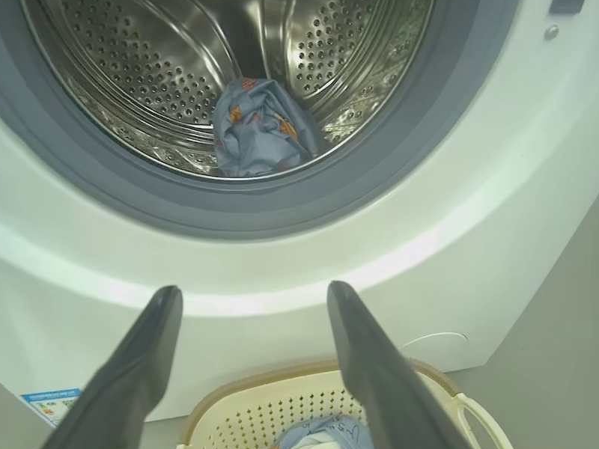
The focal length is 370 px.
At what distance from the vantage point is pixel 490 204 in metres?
0.31

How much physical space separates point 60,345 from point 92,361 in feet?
0.12

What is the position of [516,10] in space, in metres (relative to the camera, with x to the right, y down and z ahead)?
(0.128, -0.126, 0.226)

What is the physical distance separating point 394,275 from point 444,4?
0.21 metres

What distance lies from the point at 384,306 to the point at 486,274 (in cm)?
10.0

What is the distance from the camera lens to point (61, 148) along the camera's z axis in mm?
216

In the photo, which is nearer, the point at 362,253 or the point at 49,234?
the point at 49,234

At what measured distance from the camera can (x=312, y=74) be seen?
1.675ft

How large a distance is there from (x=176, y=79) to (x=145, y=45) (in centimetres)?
5.6

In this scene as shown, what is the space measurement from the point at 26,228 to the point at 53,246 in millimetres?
22

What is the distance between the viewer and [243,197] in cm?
30.0

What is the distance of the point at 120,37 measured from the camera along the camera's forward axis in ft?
1.47

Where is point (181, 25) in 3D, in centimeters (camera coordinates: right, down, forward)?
(-14.9, -25.1, 45.3)

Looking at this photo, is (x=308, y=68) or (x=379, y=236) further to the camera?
(x=308, y=68)

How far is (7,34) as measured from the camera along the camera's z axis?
0.17 meters

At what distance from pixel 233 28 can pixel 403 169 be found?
1.069 ft

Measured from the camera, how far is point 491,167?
0.30 meters

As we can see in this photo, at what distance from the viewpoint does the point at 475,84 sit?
252mm

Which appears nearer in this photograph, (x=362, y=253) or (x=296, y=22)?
(x=362, y=253)

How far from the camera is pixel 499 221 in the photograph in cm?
31.8

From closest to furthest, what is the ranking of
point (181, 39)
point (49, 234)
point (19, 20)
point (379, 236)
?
point (19, 20) < point (49, 234) < point (379, 236) < point (181, 39)

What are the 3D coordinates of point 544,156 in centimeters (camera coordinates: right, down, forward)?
(17.8, -5.0, 28.2)

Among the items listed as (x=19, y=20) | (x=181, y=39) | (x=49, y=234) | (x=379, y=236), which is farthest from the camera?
(x=181, y=39)
